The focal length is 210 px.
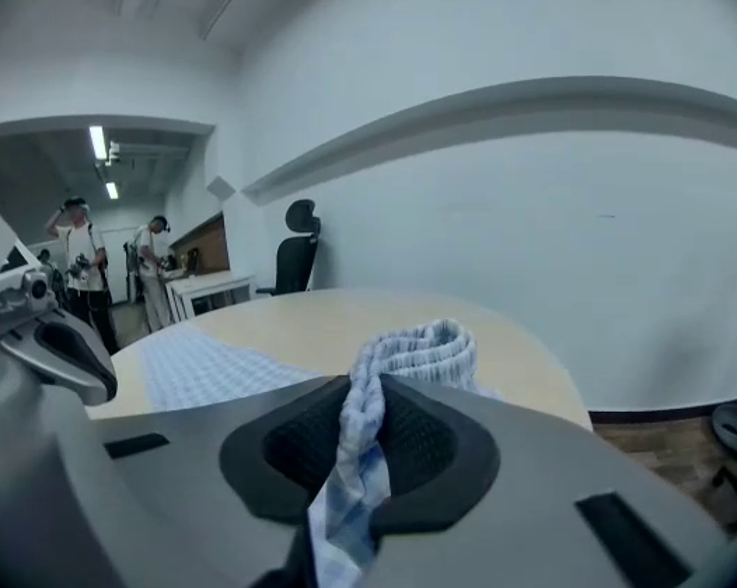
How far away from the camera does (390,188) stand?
3.224 ft

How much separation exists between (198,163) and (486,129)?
136.84 inches

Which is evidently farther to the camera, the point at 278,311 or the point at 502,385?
the point at 278,311

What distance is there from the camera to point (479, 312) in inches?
19.96

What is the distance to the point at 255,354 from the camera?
38.6 cm

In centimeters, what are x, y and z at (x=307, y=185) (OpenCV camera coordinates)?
(-40.6, -71.7, 127.2)

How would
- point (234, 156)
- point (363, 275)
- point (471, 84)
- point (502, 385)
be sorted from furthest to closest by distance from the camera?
point (234, 156) > point (363, 275) > point (471, 84) > point (502, 385)

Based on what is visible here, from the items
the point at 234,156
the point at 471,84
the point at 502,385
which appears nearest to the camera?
the point at 502,385

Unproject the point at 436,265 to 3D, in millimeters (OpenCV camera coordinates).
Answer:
(320, -132, 970)

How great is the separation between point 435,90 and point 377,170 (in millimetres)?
470

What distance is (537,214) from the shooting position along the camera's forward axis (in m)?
0.680

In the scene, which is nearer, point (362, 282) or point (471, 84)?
point (471, 84)

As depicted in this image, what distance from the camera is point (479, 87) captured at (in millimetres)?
524

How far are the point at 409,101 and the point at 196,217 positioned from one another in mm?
3256

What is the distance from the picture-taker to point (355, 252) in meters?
1.204

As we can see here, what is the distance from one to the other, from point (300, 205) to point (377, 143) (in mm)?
518

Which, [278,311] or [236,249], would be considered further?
[236,249]

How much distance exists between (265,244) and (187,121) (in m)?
1.302

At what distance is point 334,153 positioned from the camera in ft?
3.542

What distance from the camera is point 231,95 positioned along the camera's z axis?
125.6 centimetres

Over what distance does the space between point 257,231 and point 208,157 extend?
0.895 meters

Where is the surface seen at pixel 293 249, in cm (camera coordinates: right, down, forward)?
(-36.7, -21.2, 98.9)

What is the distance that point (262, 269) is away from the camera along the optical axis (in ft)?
5.888
